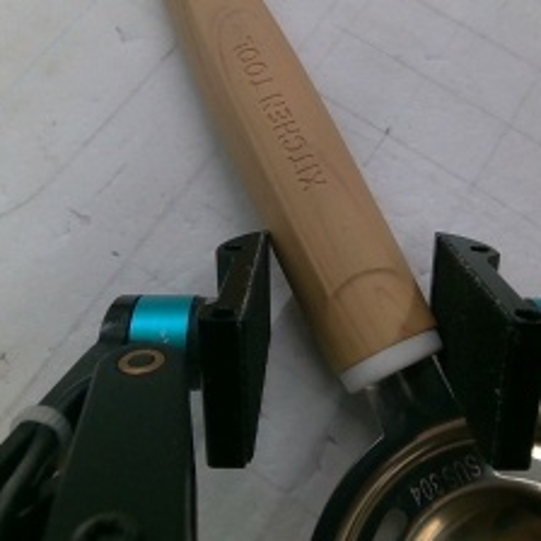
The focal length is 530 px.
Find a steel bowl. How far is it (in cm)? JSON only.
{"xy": [443, 505], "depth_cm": 8.2}
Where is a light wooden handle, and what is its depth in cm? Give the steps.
Location: (298, 167)
Opposite edges: (244, 182), (342, 135)
Size in pixels = √((342 − 244)² + (182 − 135)²) = 109 px
Real size ≈ 2.2 cm
Distance = focal length × real size ÷ size in pixels = 530 × 2.2 ÷ 109 = 10.7 cm
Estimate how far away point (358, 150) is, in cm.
12.3
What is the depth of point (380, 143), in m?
0.124
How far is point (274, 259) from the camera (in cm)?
11.3
